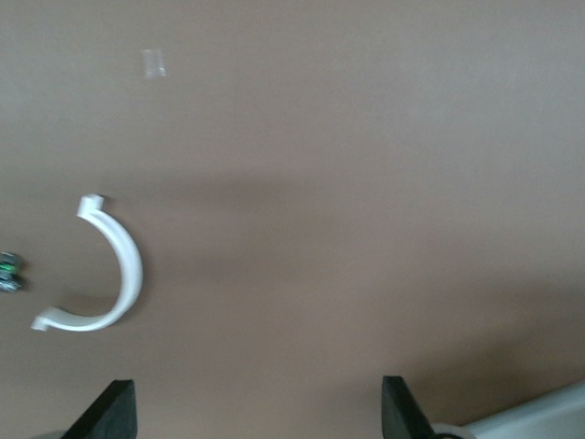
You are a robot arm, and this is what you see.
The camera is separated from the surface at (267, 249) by 48.9 cm.
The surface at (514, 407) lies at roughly 50.5 cm from the camera.
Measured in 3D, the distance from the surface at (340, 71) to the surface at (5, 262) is 46.8 cm.
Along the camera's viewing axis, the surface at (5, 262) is 51.6 cm out.
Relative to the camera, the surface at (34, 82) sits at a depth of 46.9 cm.
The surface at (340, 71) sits 43.8 cm from the camera.
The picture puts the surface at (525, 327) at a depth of 48.1 cm.
